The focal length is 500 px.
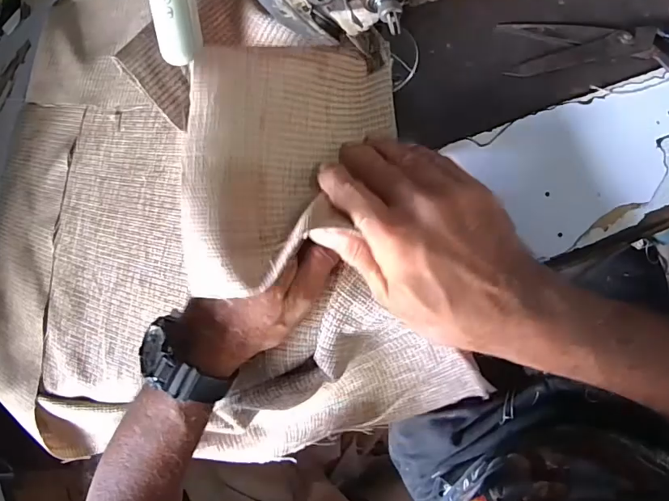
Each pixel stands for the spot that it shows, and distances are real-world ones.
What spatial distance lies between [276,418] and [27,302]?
1.019 feet

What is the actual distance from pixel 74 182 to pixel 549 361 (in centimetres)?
47.6

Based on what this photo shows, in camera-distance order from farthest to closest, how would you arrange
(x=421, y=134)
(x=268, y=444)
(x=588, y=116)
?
(x=268, y=444) > (x=421, y=134) > (x=588, y=116)

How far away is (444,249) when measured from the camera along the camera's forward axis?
0.26m

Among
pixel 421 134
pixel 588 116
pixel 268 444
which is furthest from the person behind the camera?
pixel 268 444

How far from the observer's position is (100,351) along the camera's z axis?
442 mm

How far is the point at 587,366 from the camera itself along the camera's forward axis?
0.25 meters

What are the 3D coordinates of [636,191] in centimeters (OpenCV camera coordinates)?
(19.6, -3.5, 28.1)

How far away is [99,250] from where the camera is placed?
17.89 inches

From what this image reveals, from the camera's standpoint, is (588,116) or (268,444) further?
(268,444)

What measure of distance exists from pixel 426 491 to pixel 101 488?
36.3cm

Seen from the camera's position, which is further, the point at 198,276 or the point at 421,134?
the point at 421,134

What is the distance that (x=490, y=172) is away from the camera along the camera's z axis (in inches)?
12.61

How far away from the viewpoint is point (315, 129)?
0.34m

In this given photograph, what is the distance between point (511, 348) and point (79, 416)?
0.48m

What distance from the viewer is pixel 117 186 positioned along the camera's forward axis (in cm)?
45.0

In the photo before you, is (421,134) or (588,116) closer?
(588,116)

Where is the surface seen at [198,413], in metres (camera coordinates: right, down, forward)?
(-0.099, 0.117, 0.336)

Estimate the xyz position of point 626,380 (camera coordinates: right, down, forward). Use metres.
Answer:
(0.169, 0.082, 0.252)

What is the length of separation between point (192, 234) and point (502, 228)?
0.607ft

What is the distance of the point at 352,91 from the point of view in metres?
0.35

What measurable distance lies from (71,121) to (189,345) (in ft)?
1.07

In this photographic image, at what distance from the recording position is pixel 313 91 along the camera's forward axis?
334 mm
